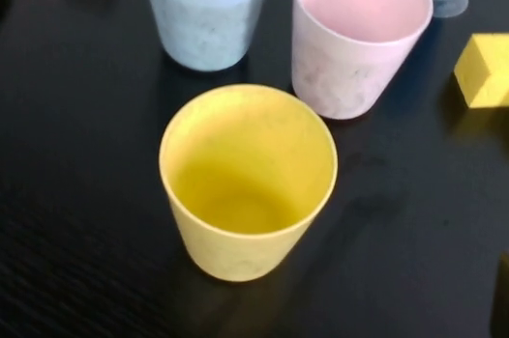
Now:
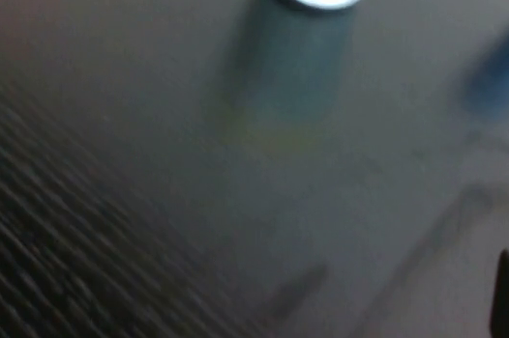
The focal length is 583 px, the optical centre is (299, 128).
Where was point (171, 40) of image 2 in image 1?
[96, 126]
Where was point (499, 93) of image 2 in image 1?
[375, 114]
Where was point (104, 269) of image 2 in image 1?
[69, 329]
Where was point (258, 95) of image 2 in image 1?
hidden
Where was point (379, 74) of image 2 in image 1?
hidden
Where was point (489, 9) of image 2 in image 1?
hidden
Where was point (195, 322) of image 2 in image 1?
out of view
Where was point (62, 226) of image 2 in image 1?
[31, 302]
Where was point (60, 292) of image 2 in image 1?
out of view
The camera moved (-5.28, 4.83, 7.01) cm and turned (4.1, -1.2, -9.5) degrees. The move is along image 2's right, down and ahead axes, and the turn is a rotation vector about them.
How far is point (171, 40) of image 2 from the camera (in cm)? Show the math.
Same point in image 1: (96, 126)
Lens distortion: small
Corrected for the turn = (96, 126) rotated by (-4.1, 1.2, 9.5) degrees = (109, 135)
Shift in y = 135 - 40 = 95 px
Pixels from centre = 135 - 128 = 7 px
Depth = (focal length · move down - pixels from centre · move ahead) / shift = (583 · 4.83 - 7 · 7.01) / 95 = (2815.89 - 49.07) / 95 = 2766.82 / 95 = 29.1 cm
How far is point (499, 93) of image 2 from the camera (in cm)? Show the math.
Same point in image 1: (375, 114)
Lens distortion: small
Corrected for the turn = (375, 114) rotated by (-4.1, 1.2, 9.5) degrees = (385, 169)
Shift in x = 385 - 499 = -114 px
Pixels from centre = 385 - 299 = 86 px
Depth = (focal length · move right - pixels from centre · move ahead) / shift = (583 · (-5.28) - 86 · 7.01) / (-114) = (-3078.24 - 602.86) / (-114) = -3681.1 / (-114) = 32.3 cm
